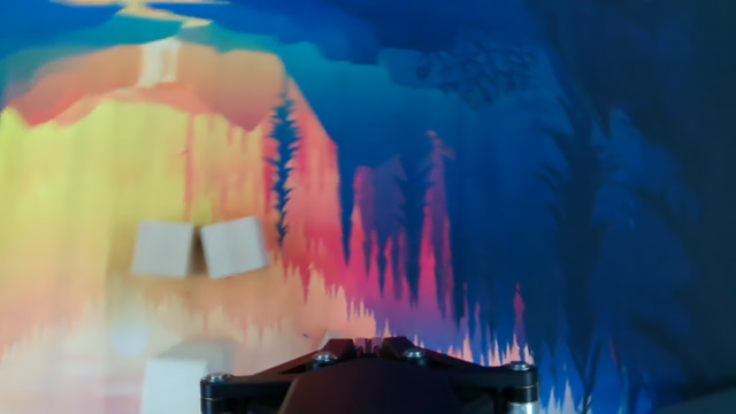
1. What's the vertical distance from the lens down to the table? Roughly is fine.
The camera is at 33 cm.
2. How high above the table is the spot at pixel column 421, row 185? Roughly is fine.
It's 0 cm up.
